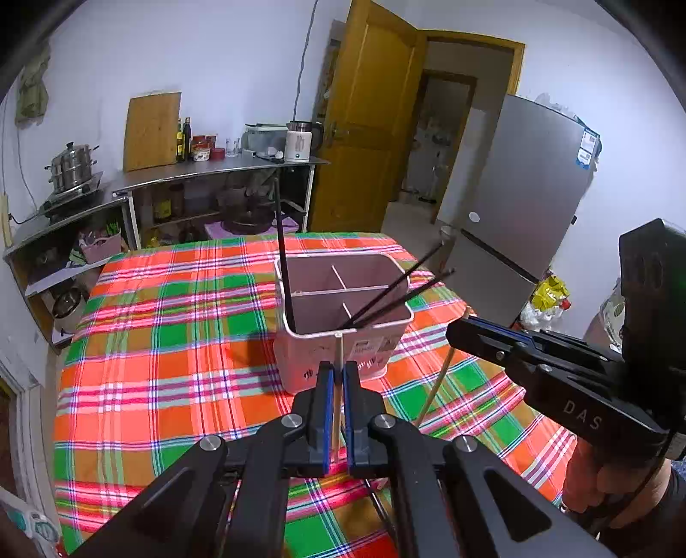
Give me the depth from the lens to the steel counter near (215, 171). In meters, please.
1.019
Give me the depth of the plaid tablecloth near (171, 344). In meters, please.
0.314
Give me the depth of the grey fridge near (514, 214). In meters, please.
0.959
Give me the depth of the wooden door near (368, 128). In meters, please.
1.548
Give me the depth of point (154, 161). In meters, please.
1.042
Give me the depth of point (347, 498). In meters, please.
0.221
